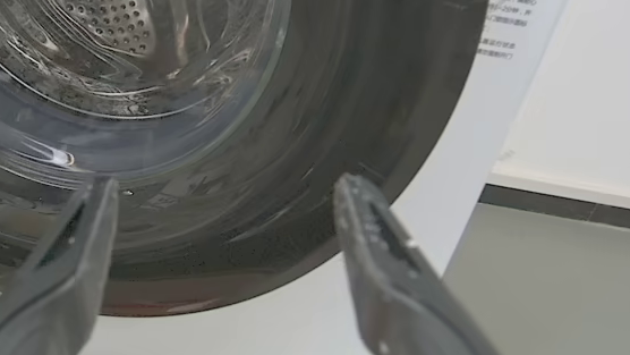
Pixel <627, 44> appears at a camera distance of 38.1 in.
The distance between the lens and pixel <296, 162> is 14.3 in.
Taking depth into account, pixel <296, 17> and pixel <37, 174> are 9.2 in apart.
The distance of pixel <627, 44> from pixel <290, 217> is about 32.0 in.
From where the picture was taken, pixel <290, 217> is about 14.9 in away.
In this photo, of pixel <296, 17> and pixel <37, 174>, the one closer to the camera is pixel <296, 17>.
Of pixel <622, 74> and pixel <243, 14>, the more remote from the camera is pixel <622, 74>.
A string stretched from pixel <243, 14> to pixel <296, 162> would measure 4.2 in.
